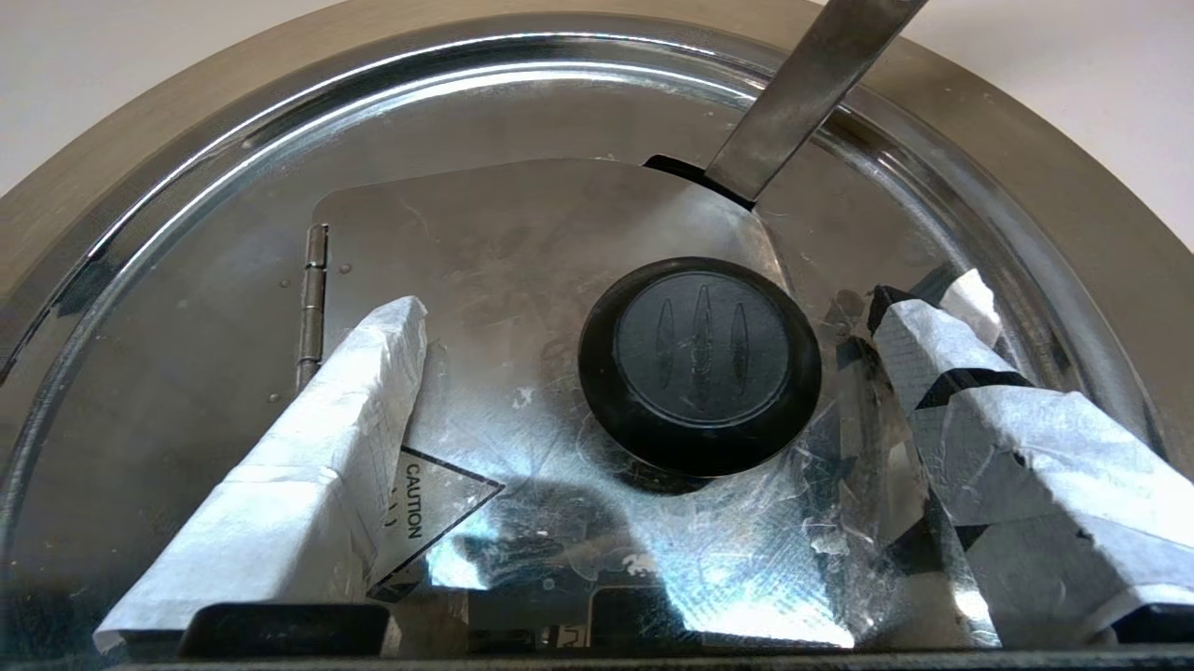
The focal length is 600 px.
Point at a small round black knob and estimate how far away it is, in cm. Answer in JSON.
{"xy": [719, 352], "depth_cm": 10.2}
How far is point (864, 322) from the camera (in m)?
0.13
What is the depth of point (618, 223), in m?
0.14
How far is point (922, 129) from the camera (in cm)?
15.2
